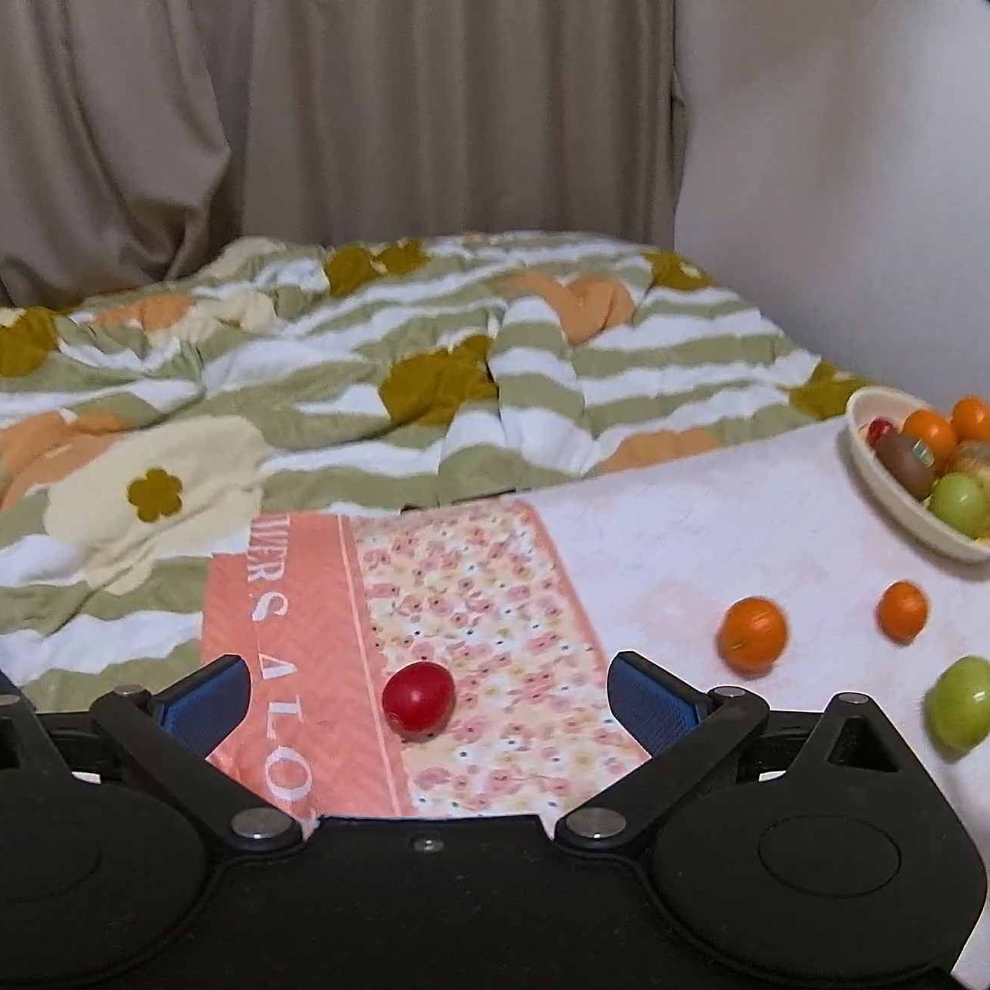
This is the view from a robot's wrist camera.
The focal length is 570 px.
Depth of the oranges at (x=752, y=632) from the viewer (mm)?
Roughly 245 millimeters.
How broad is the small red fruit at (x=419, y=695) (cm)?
Roughly 3.6 centimeters.
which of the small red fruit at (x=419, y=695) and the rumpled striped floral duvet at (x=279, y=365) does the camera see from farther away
The rumpled striped floral duvet.
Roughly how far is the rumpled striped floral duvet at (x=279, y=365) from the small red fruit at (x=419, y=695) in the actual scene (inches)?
Roughly 25.6 inches.
